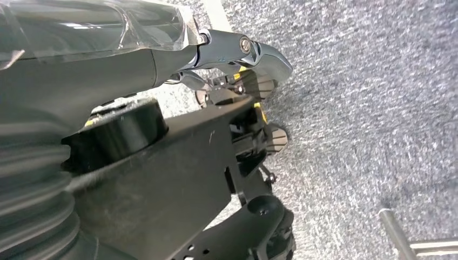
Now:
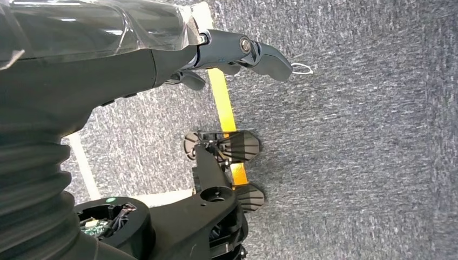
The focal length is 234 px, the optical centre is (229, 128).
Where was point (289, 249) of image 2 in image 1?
[321, 186]
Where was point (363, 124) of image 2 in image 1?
[386, 32]
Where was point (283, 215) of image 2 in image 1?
[310, 152]
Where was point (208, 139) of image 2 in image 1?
[219, 84]
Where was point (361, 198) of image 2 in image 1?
[392, 117]
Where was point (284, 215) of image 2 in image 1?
[311, 151]
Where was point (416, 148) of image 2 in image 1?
[452, 46]
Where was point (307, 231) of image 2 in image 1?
[337, 163]
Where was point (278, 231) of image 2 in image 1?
[306, 169]
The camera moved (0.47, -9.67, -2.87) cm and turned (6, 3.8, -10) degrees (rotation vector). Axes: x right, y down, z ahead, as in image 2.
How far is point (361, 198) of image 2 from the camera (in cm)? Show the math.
Match in image 1: (392, 117)
Lens distortion: small
With the camera's turn undone = (392, 117) rotated by (-6, -3.8, 10) degrees = (368, 168)
Disparity in y = 168 - 198 = -30 px
Pixels from centre = 168 - 128 = 40 px
Depth = (focal length × move down - pixels from centre × move ahead) / disparity = (234 × (-9.67) - 40 × (-2.87)) / (-30) = (-2262.78 - (-114.8)) / (-30) = -2147.98 / (-30) = 71.6 cm
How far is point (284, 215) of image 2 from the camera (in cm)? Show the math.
Match in image 1: (311, 151)
Lens distortion: small
With the camera's turn undone = (311, 151) rotated by (-6, -3.8, 10) degrees = (288, 188)
Disparity in y = 188 - 215 = -27 px
Pixels from centre = 188 - 128 = 60 px
Depth = (focal length × move down - pixels from centre × move ahead) / disparity = (234 × (-9.67) - 60 × (-2.87)) / (-27) = (-2262.78 - (-172.2)) / (-27) = -2090.58 / (-27) = 77.4 cm
